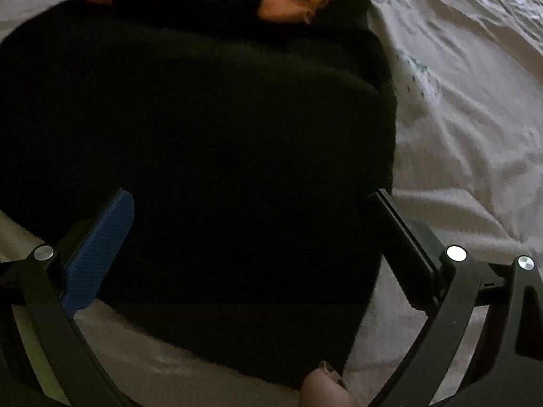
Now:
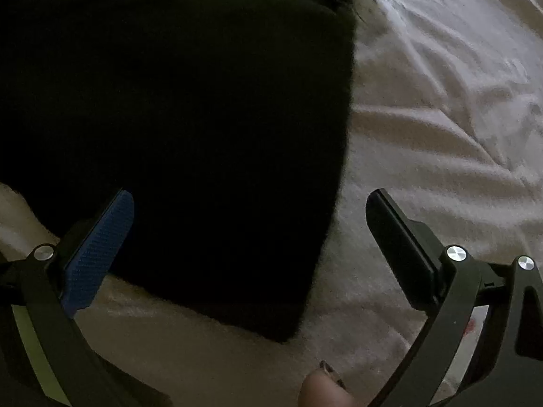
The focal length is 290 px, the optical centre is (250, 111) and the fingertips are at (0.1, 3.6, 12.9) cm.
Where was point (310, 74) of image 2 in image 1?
[356, 160]
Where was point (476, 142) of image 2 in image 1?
[494, 218]
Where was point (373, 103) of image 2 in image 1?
[409, 187]
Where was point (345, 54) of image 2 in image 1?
[387, 138]
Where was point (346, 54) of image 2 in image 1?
[388, 139]
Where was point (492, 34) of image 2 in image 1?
[514, 103]
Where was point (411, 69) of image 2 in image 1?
[443, 150]
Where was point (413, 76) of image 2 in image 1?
[445, 158]
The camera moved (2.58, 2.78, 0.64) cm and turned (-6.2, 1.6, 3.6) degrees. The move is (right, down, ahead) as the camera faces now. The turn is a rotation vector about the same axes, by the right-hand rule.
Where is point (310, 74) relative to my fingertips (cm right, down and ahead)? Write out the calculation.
In image 1: (356, 160)
Lens distortion: small
With the camera's turn undone = (356, 160) rotated by (6.2, -1.6, -3.6) degrees = (348, 122)
Parallax in y = 122 − 74 = 48 px
Pixels from centre = 122 − 111 = 11 px
Depth = (focal length × move down − pixels from centre × move ahead) / parallax = (290 × 2.78 − 11 × 0.64) / 48 = (806.2 − 7.04) / 48 = 799.16 / 48 = 16.6 cm
Right of the camera = (x − centre x) × depth / focal length = (310 − 250) × 16.6 / 290 = 3.4 cm
Down from the camera = (y − centre y) × depth / focal length = (74 − 111) × 16.6 / 290 = -2.1 cm
Offset = (right, down, depth) − fingertips = (3.4, -2.1, 16.6) − (0.1, 3.6, 12.9) = (3.3, -5.7, 3.7) cm
Between the fingers? no
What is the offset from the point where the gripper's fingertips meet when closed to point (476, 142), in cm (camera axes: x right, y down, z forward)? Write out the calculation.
In image 1: (494, 218)
Lens distortion: too large to triangulate
Estimated depth ≈ 13.8 cm
Right of the camera ≈ 14.0 cm
Down from the camera ≈ 1.9 cm
Offset = (right, down, depth) − fingertips = (14.0, 1.9, 13.8) − (0.1, 3.6, 12.9) = (13.9, -1.7, 0.9) cm
Between the fingers? no
